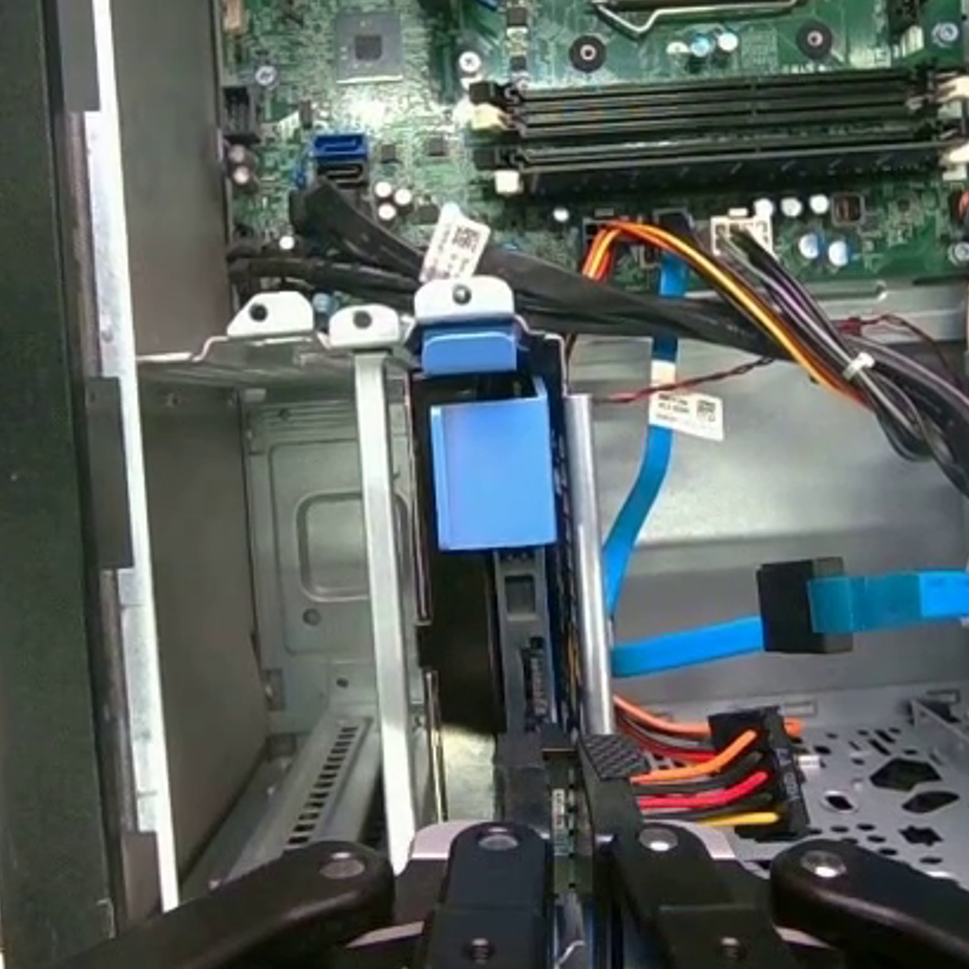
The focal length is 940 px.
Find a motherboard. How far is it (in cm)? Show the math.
Position in the image: (550, 36)
Opposite edges: (221, 59), (965, 59)
Span in pixels = 965 - 221 = 744 px
Physical span: about 24.4 cm
Distance = focal length * physical span / span in pixels = 940 * 24.4 / 744 = 30.8 cm
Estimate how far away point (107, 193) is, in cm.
15.6
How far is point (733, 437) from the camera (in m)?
0.33
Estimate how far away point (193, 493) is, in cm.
25.6
